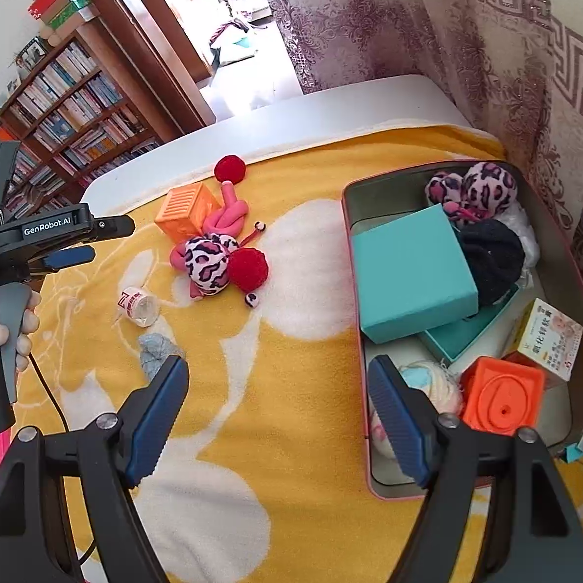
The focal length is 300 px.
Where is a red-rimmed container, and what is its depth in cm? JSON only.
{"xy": [393, 197], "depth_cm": 26.1}
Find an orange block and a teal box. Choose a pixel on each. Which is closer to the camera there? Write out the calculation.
Orange block: at (186, 206), depth ≈ 32.6 cm
Teal box: at (412, 274), depth ≈ 18.5 cm
Comparison: 18.5 < 32.6
Closer to the camera: teal box
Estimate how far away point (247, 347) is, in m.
0.271
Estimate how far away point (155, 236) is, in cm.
40.1
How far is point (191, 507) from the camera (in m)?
0.208
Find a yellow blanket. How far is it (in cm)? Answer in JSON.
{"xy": [257, 491], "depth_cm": 20.2}
